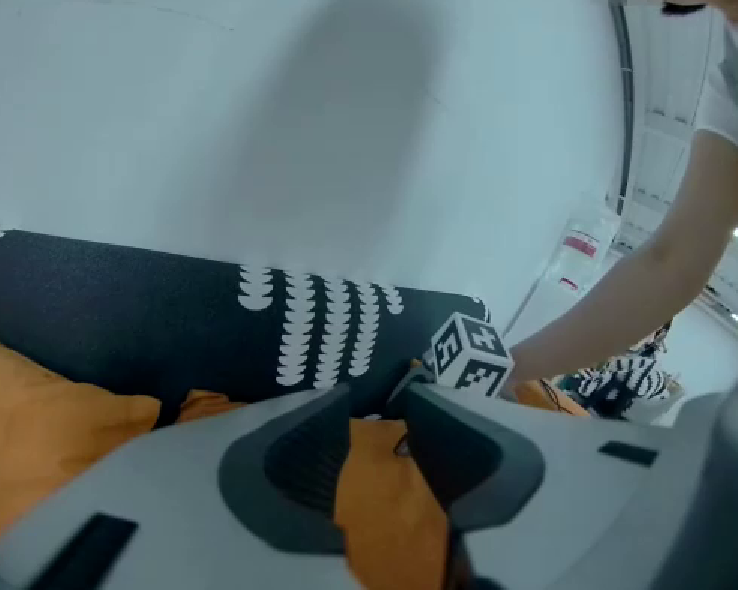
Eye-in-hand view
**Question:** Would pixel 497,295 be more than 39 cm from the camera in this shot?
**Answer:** yes

